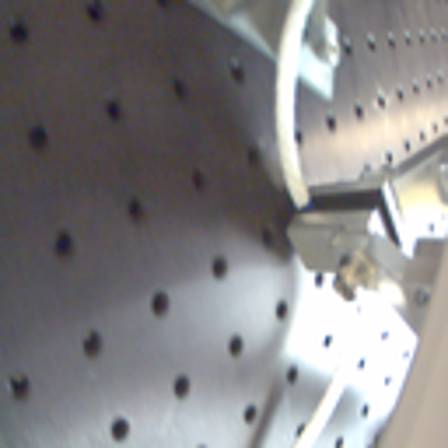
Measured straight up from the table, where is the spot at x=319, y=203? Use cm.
1.8

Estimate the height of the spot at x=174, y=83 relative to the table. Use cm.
0.0

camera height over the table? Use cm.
10.8

